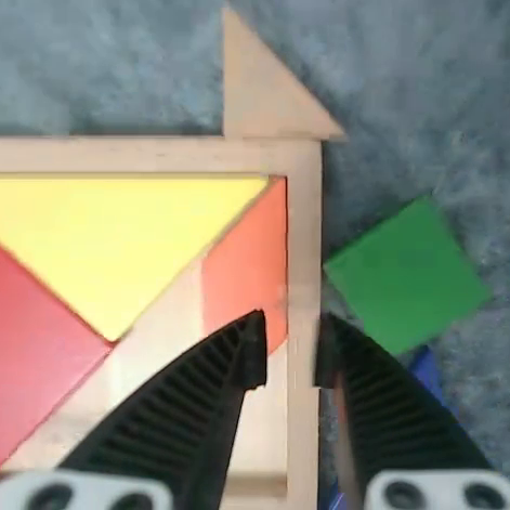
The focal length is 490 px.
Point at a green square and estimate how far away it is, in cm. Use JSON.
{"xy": [404, 274], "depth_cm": 14.3}
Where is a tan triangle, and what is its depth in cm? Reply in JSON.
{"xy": [263, 97], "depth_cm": 14.2}
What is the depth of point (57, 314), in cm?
14.9
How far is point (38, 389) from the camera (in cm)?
15.4
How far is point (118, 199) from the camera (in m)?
0.143
